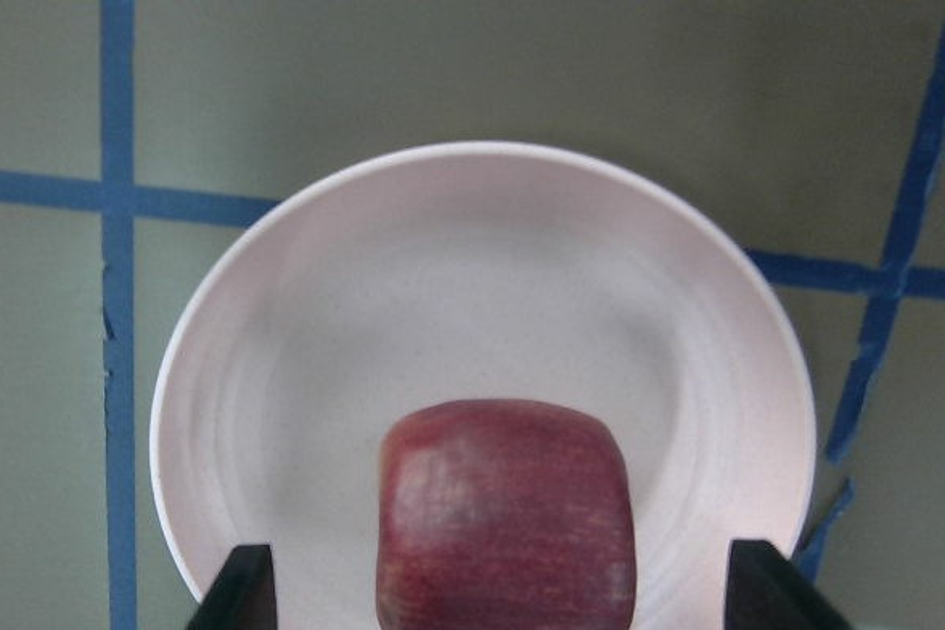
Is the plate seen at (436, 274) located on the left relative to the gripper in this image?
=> yes
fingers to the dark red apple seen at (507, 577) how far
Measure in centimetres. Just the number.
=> 1.7
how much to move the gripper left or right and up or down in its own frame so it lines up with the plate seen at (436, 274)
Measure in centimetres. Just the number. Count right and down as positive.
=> -1.5, -5.6
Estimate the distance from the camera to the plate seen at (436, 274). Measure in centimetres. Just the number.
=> 22.5
